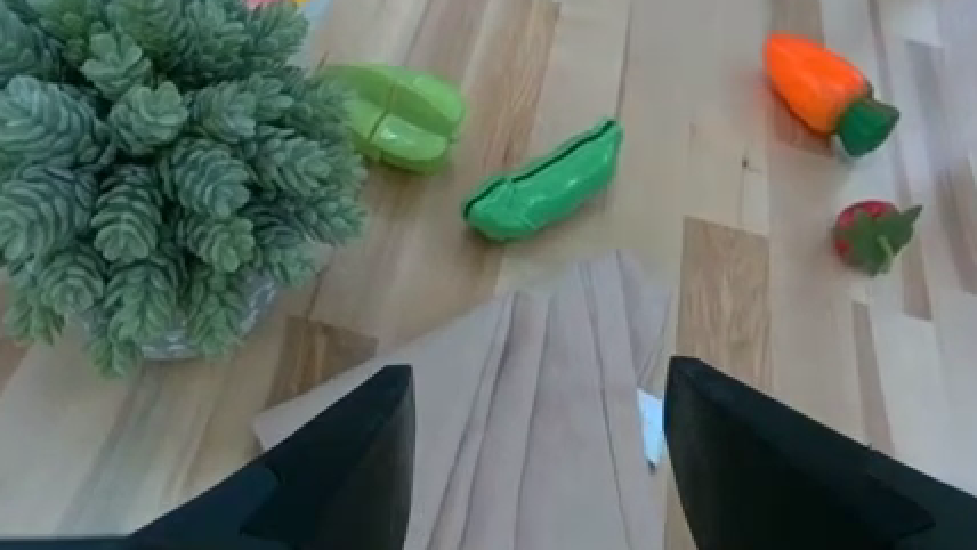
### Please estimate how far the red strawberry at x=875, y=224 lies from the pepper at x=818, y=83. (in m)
0.096

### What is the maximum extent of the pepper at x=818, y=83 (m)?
0.092

